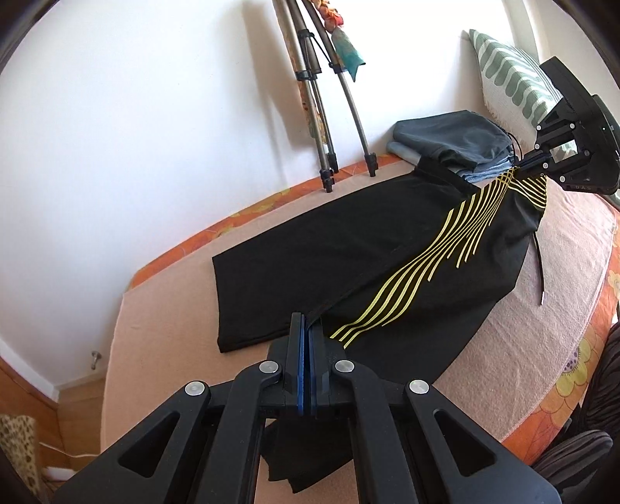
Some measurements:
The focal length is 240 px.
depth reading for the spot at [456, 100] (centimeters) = 54
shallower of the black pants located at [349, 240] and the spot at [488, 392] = spot at [488, 392]
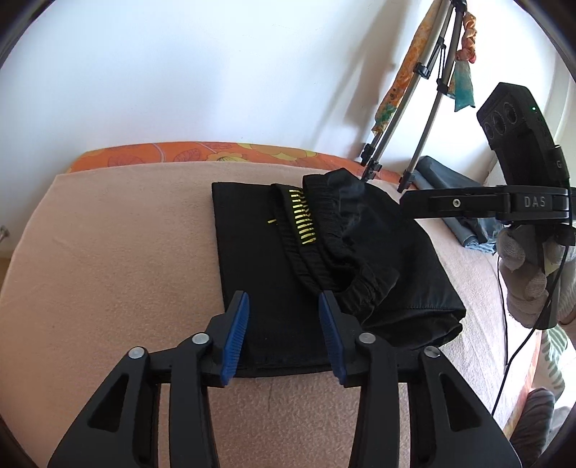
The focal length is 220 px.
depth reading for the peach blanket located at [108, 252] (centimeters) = 16
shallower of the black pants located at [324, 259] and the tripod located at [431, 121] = black pants
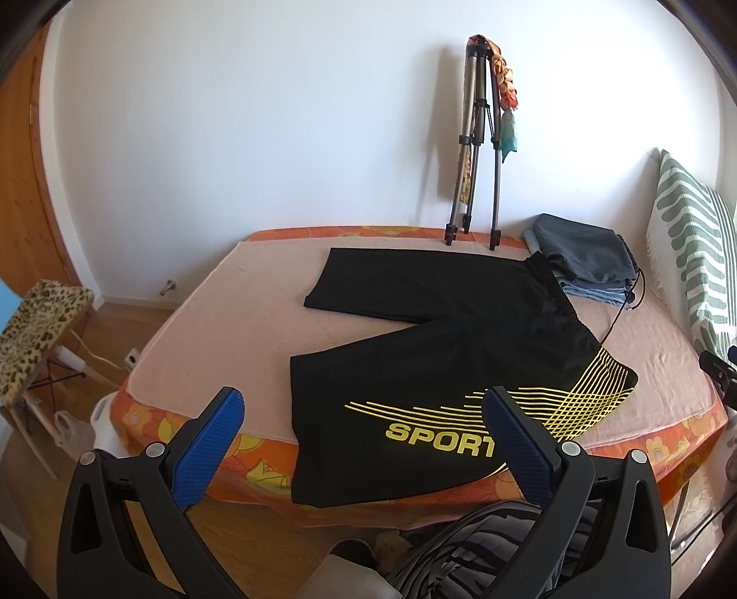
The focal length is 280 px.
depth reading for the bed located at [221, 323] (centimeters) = 44
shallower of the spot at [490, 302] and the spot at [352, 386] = spot at [352, 386]
